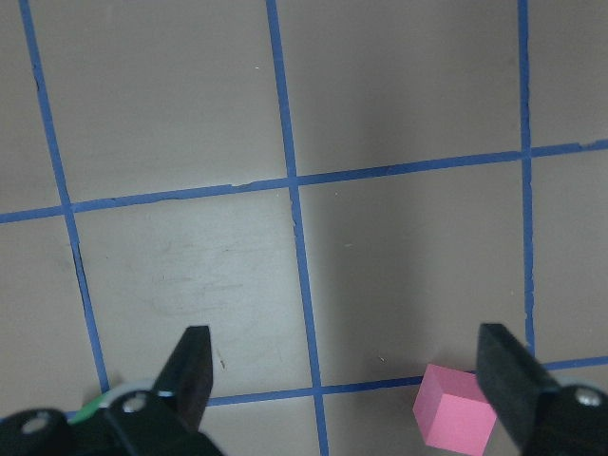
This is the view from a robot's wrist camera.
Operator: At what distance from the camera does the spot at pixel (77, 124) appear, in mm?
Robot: Roughly 445 mm.
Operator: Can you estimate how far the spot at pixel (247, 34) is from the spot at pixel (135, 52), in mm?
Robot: Roughly 111 mm.
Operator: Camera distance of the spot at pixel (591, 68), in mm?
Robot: Roughly 434 mm.
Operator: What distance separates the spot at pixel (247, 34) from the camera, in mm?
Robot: Roughly 429 mm.
